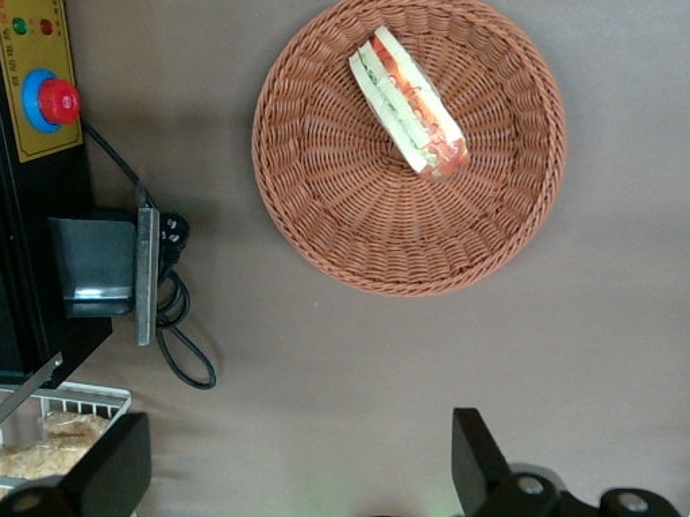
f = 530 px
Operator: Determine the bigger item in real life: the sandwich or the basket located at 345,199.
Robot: the basket
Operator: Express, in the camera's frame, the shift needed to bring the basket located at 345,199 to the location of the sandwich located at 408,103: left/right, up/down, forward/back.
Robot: right 5.9 centimeters, up 7.5 centimeters, back 11.7 centimeters
